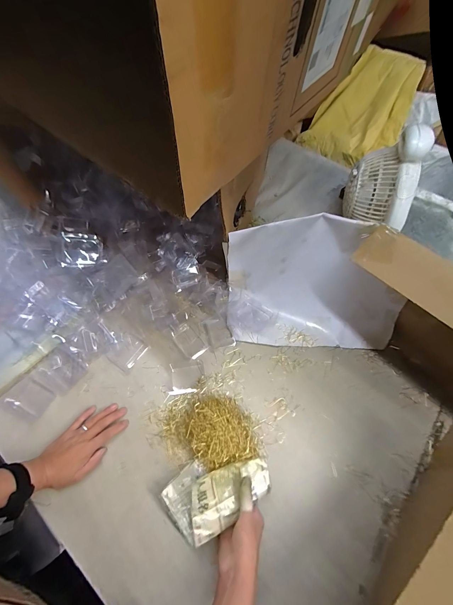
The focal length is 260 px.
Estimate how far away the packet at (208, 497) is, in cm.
43.2
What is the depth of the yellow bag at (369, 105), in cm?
104.5
